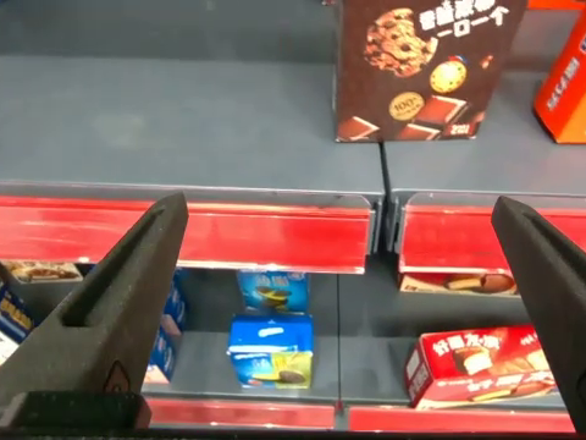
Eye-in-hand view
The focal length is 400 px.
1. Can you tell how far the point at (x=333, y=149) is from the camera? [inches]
9.9 in
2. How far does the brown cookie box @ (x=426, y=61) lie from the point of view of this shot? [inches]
8.3 in
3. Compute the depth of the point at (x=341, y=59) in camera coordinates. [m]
0.212 m
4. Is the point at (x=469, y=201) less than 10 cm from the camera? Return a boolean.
false
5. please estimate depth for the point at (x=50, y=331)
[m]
0.076 m
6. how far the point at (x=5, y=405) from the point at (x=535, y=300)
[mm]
113 mm
